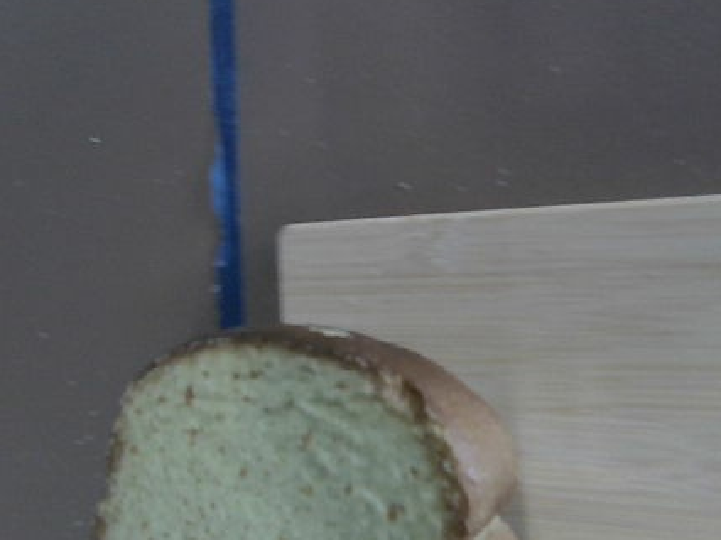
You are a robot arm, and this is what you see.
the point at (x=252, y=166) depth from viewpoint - 26 centimetres.
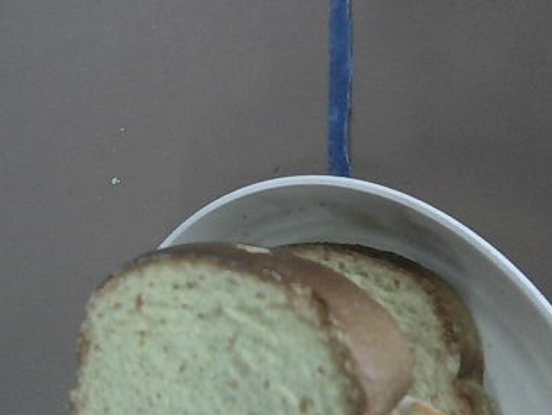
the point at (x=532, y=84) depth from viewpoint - 21 centimetres.
